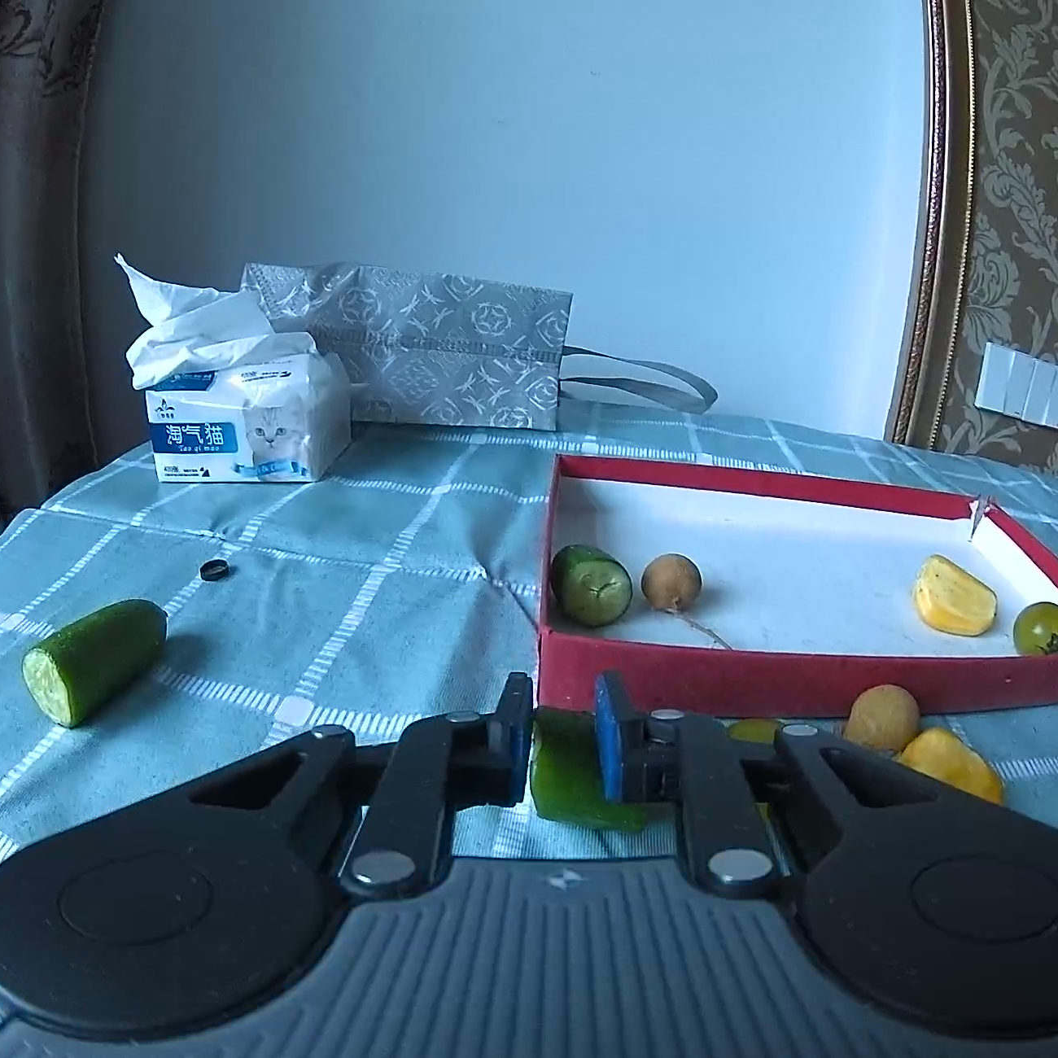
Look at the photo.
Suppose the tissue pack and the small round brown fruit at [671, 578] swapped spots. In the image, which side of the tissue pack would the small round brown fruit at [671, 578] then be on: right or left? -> left
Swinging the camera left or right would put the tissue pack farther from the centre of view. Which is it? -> right
